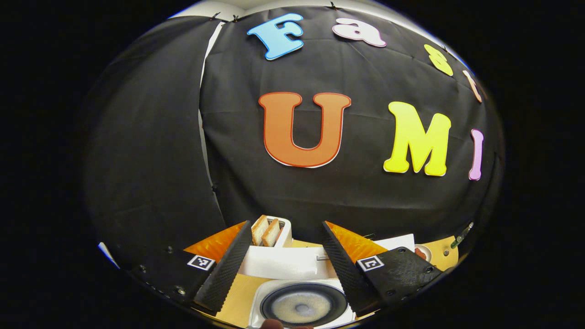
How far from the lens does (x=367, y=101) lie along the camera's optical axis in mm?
376

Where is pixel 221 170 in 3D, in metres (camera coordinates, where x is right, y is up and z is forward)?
(-0.302, -0.017, 0.571)

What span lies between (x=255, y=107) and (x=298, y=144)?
0.703ft

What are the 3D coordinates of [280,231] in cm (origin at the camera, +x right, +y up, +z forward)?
(-3.4, -21.6, 38.6)

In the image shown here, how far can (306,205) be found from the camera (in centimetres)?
51.7

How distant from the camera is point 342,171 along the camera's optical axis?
460mm

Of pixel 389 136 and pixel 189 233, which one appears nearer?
pixel 389 136

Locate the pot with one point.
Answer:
(304,306)

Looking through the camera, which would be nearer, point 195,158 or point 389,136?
point 389,136

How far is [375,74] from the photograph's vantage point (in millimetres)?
332

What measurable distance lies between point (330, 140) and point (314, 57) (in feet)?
1.129

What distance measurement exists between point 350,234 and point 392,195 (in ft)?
1.476

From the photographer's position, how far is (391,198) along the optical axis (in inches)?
17.24

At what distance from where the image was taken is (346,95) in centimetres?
38.7

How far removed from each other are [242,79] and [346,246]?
606 mm

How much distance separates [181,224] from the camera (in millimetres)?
421

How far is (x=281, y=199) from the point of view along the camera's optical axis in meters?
0.532

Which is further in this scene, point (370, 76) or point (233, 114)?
point (233, 114)
